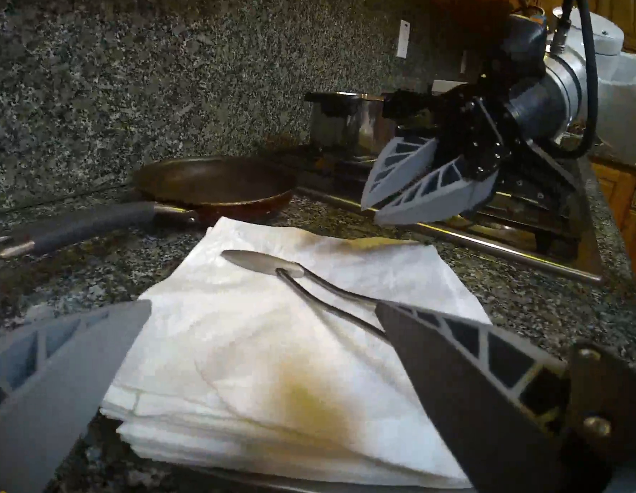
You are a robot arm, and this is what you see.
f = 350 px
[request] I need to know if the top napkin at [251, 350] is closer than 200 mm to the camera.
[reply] Yes
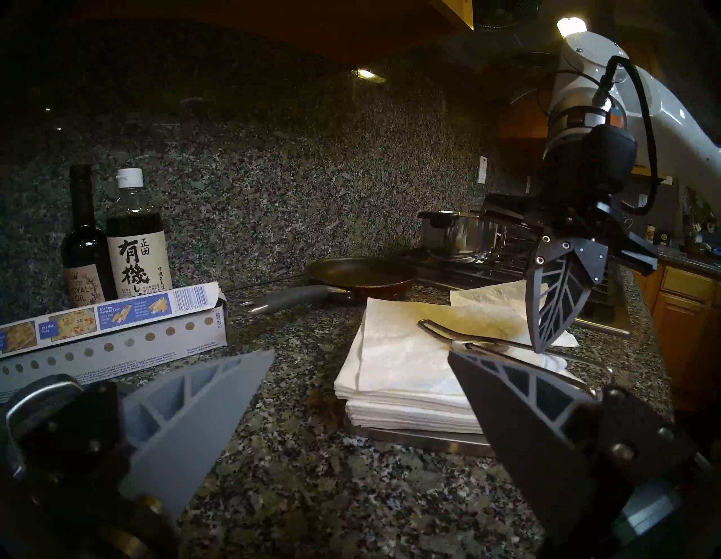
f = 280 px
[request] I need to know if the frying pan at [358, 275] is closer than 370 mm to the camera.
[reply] No
